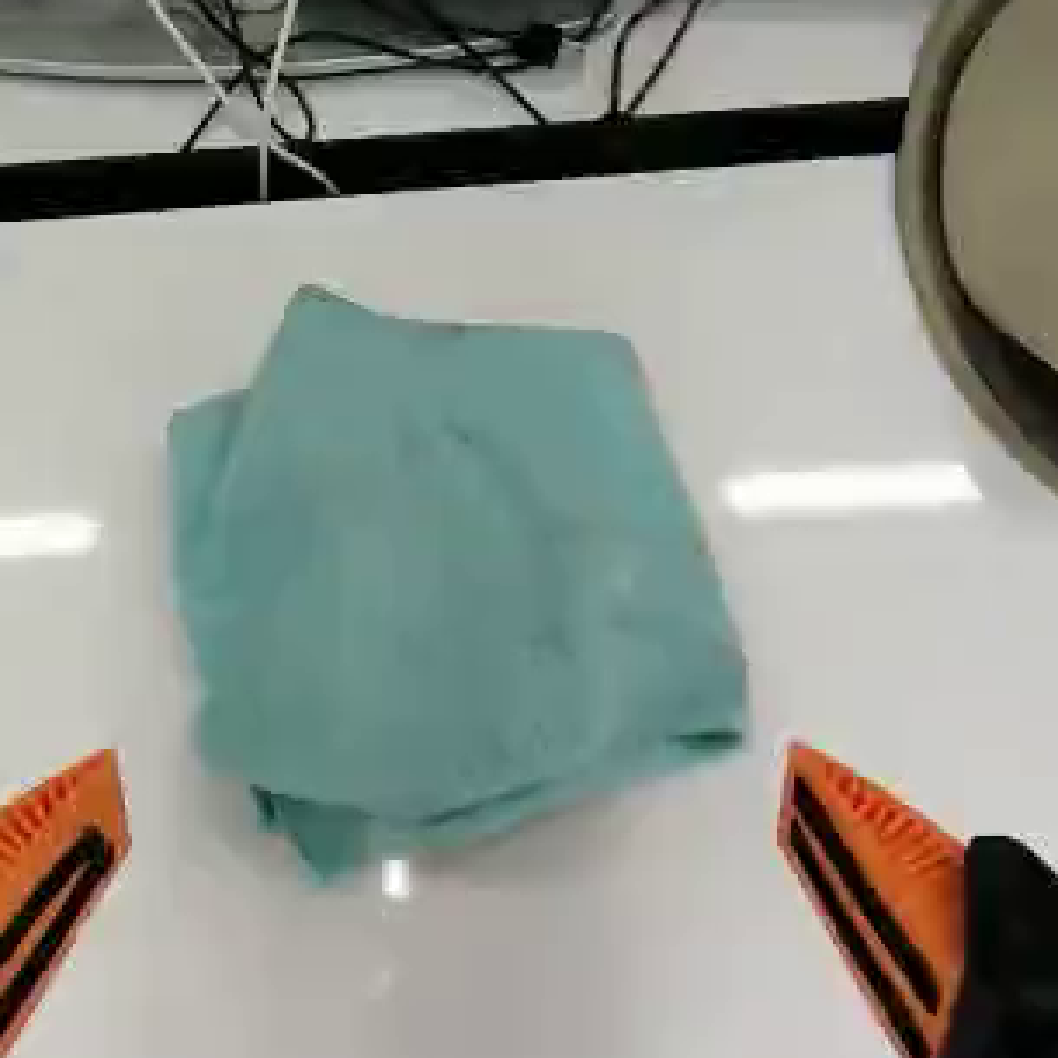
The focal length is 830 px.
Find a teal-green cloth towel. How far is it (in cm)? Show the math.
Position in the image: (452, 598)
Edge pixels: (332, 295), (513, 823)
Span in pixels = √((513 − 332)² + (823 − 295)²) = 558 px
Real span ≈ 20.5 cm
Depth = focal length × real span / span in pixels = 830 × 20.5 / 558 = 30.5 cm
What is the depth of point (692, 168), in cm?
38.0
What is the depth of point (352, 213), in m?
0.373
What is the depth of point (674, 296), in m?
0.362
